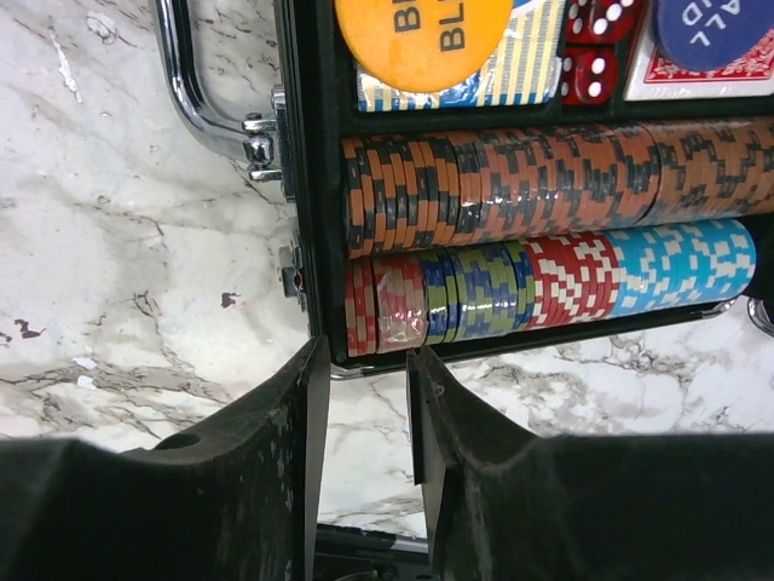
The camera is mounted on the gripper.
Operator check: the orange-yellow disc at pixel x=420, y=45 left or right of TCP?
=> Right.
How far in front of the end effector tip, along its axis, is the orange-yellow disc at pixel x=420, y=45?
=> 5.2 centimetres.
